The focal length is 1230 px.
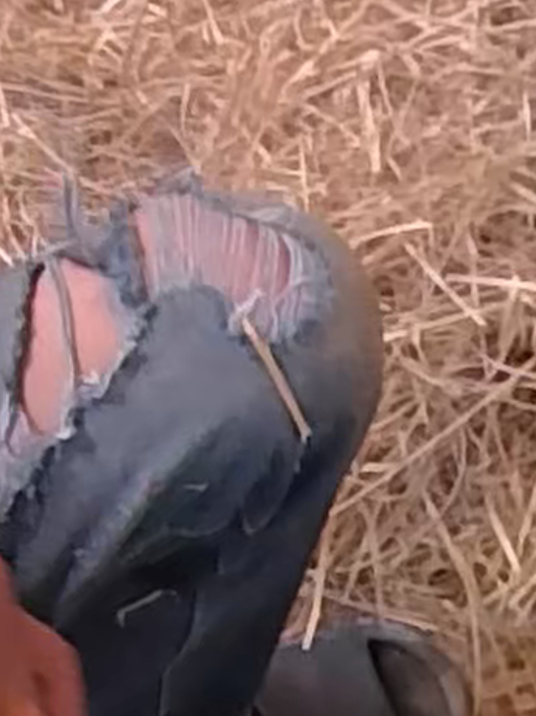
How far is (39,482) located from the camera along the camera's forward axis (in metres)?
0.422

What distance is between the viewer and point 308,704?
0.813 meters

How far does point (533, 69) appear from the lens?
764mm

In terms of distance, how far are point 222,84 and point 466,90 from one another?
0.182m

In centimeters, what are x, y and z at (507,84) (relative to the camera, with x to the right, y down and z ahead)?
(13.8, -15.6, 76.9)

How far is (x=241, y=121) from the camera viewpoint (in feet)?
2.814

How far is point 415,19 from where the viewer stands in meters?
0.818

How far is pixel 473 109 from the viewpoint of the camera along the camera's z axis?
0.776m

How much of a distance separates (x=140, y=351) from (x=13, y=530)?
8.0 centimetres

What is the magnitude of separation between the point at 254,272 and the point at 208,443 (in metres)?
0.059

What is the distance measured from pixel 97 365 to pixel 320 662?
19.13 inches

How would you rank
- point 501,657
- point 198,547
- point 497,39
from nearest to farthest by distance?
point 198,547
point 497,39
point 501,657

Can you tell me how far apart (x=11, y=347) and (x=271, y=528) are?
0.125 m

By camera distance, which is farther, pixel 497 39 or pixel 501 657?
pixel 501 657

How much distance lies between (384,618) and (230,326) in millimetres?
506

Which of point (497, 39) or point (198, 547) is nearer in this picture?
point (198, 547)

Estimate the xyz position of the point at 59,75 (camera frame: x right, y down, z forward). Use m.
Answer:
(-0.173, -0.229, 1.046)

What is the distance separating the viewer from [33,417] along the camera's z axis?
0.419 meters

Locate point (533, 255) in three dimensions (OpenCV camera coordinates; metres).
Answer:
(0.158, -0.059, 0.776)

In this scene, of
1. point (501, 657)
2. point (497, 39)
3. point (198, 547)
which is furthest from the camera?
point (501, 657)

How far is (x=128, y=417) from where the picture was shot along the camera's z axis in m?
0.416

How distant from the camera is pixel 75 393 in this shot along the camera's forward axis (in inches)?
16.25
